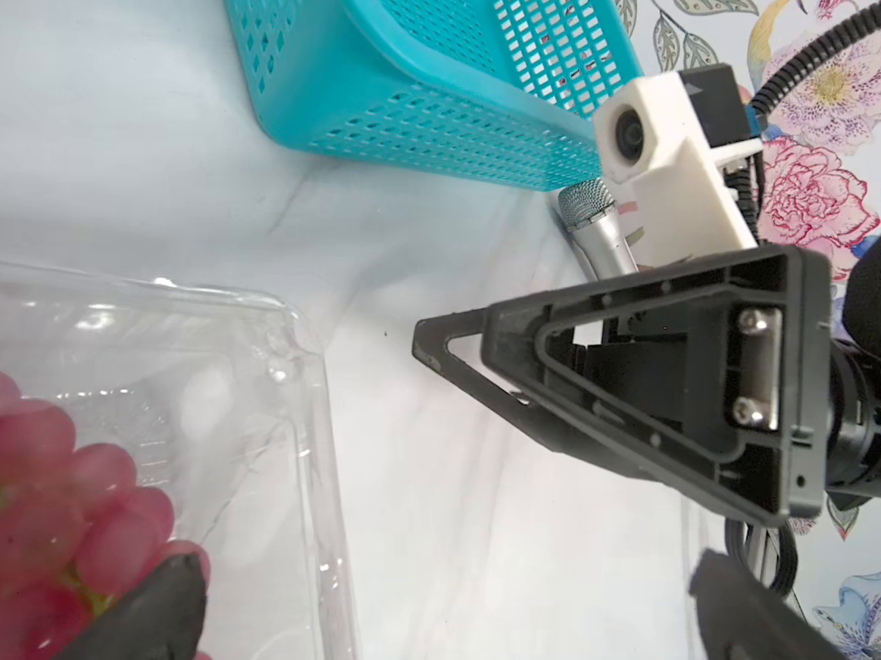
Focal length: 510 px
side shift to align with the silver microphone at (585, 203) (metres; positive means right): +0.115
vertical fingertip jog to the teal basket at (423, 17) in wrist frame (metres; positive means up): +0.091
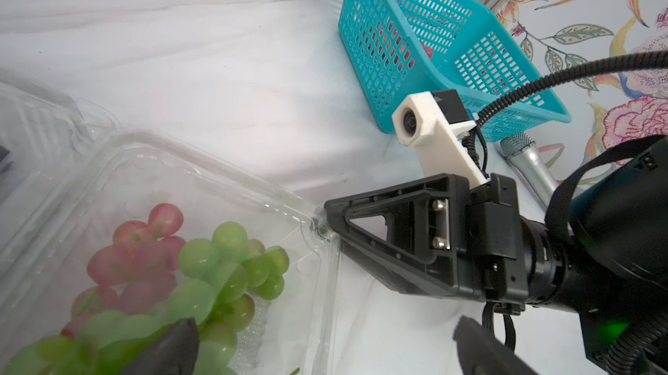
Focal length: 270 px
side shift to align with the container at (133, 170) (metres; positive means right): -0.132
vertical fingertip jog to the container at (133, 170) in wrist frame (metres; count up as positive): +0.014
